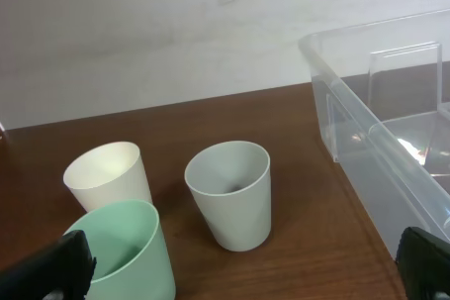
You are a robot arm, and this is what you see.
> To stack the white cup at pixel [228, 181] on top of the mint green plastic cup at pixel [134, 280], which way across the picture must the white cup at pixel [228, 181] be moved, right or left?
left
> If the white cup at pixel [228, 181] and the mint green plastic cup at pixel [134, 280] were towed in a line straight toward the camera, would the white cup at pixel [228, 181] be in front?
no
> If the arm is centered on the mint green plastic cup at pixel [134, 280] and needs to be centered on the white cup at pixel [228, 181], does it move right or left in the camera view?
right
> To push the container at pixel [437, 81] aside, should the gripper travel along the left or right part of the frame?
right
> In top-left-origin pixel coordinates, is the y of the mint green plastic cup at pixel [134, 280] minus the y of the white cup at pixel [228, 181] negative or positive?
positive
